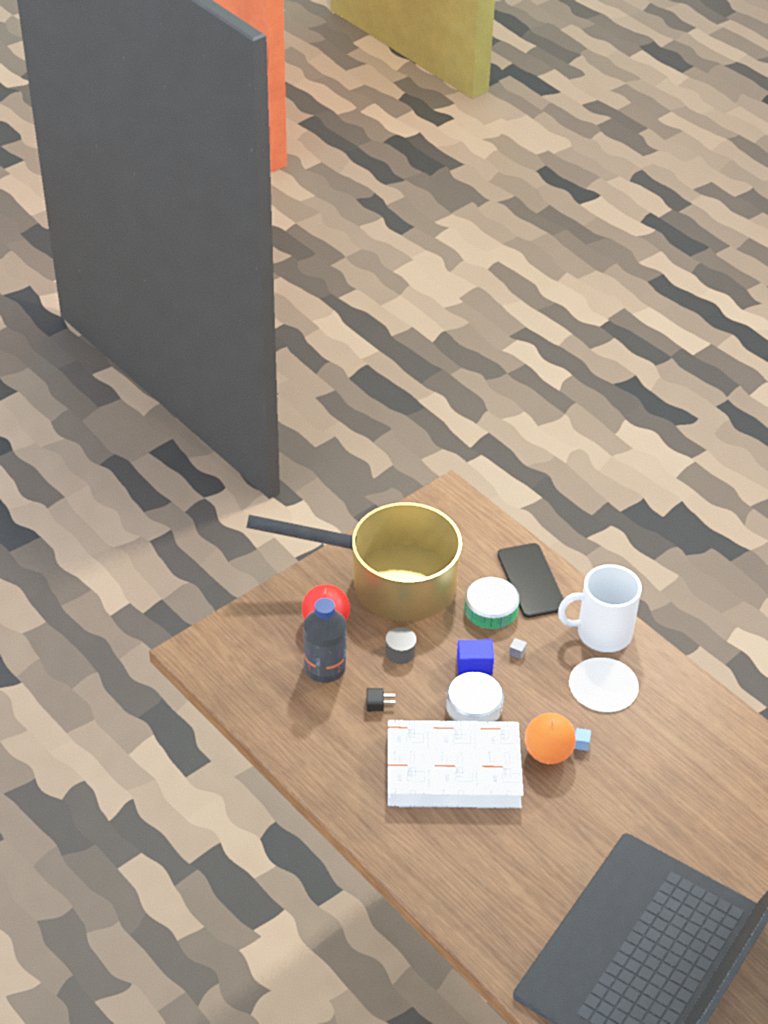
In three-dimensional space, how far apart are the bottle located at x=325, y=642 and the laptop located at x=643, y=944?
a) 1.1 ft
b) 2.1 ft
c) 0.6 ft
b)
does the book located at x=454, y=764 exceed 10 ft in distance from the camera
a) No
b) Yes
a)
What's the depth to the cube located at x=517, y=648?
a) 16.9 ft
b) 2.5 ft
c) 4.8 ft
d) 9.0 ft
d)
Find the real distance, not the image one, between the book located at x=454, y=764 and the cube located at x=517, y=648.
a) 0.2 ft
b) 0.8 ft
c) 0.4 ft
b)
Depth difference? point x=567, y=625 vs. point x=606, y=939.
a) 1.8 ft
b) 0.8 ft
c) 0.5 ft
d) 1.2 ft
d)
